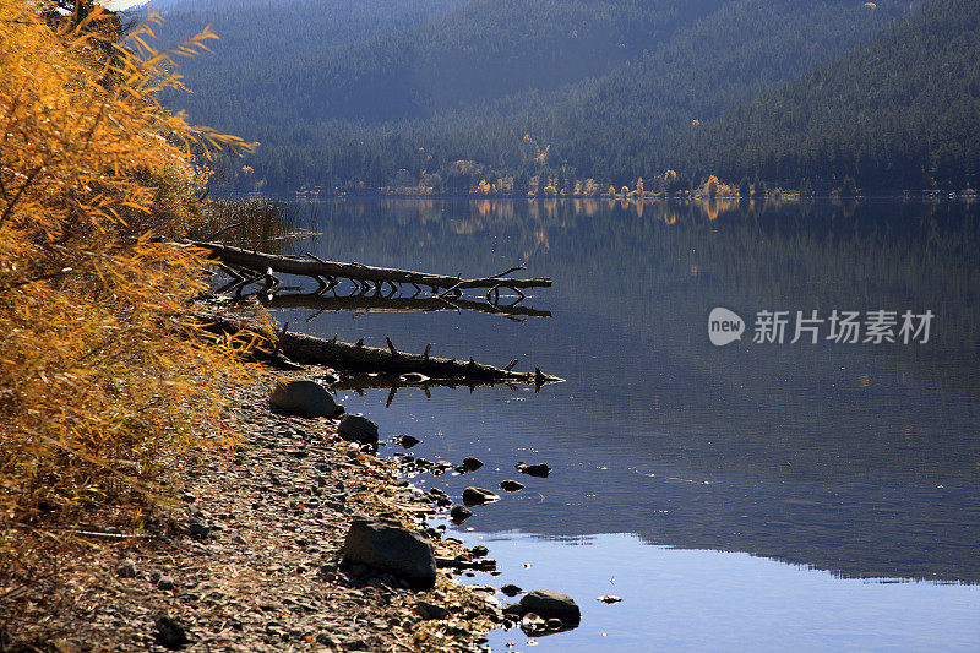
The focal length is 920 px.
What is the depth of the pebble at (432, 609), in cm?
1060.2
